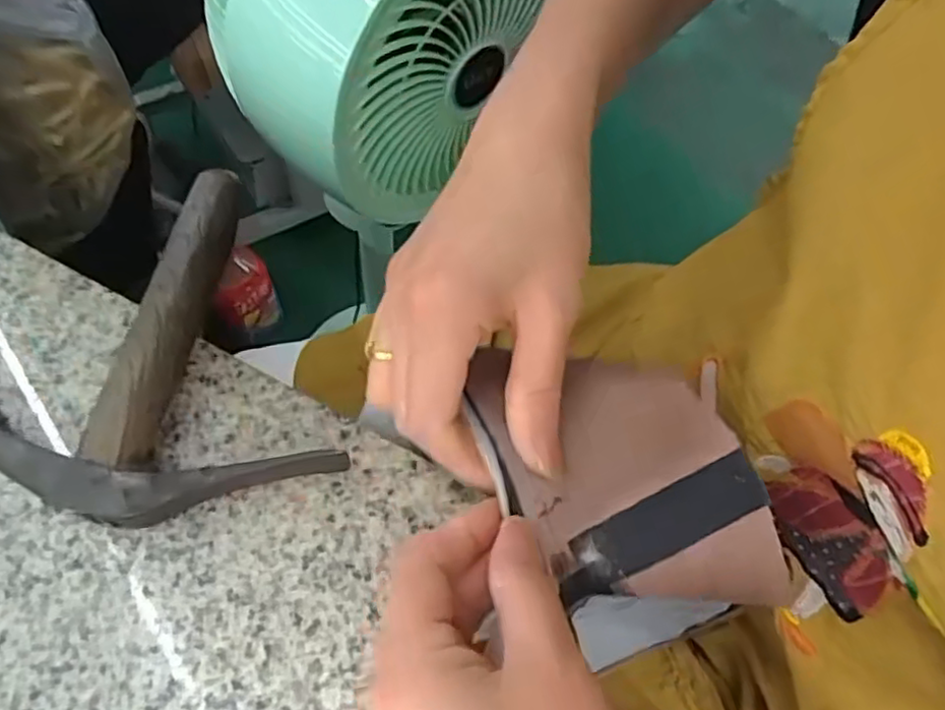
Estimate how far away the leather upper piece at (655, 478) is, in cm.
22.5
